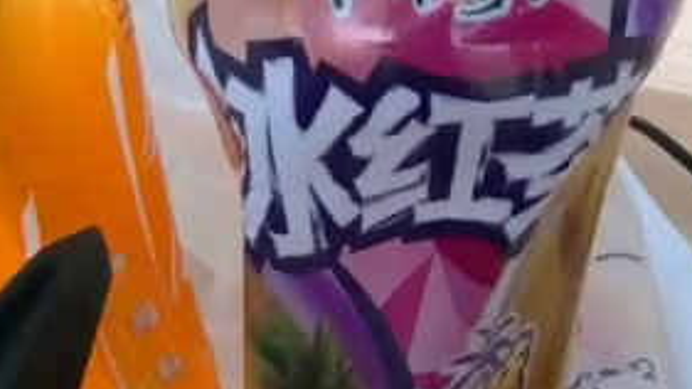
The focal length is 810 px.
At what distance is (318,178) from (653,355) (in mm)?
102

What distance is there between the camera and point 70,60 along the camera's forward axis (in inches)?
5.06

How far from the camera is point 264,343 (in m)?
0.115

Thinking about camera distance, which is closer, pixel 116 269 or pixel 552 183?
pixel 552 183

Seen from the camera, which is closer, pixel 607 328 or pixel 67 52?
pixel 67 52

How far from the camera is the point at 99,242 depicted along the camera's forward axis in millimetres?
119

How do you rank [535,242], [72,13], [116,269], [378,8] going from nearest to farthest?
1. [378,8]
2. [535,242]
3. [72,13]
4. [116,269]

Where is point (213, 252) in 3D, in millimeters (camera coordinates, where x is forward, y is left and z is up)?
(259, 42, -19)

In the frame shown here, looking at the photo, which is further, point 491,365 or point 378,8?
point 491,365

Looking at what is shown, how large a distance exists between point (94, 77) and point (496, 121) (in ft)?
0.247

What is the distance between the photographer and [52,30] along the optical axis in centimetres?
12.4

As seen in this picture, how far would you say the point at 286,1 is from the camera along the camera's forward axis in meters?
0.080

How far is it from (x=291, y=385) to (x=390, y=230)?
35mm

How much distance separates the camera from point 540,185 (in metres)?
0.091

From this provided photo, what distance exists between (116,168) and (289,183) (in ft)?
0.200

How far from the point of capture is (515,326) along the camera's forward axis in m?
0.106

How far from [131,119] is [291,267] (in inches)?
2.26

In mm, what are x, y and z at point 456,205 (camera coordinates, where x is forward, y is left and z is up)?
(91, -13, -1)

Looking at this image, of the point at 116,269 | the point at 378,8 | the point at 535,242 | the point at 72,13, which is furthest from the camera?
the point at 116,269

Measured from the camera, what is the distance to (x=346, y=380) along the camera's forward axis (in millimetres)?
110

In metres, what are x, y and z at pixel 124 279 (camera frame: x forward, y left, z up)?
(0.152, 0.042, -0.016)

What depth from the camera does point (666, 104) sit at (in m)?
0.404

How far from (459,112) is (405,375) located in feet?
0.131
